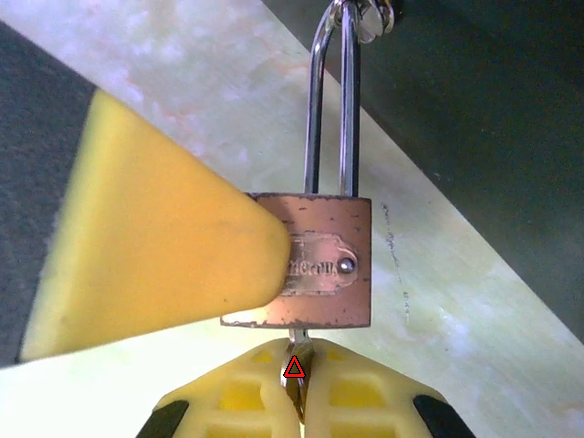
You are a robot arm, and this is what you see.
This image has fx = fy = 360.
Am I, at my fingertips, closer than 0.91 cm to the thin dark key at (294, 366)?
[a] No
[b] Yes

a

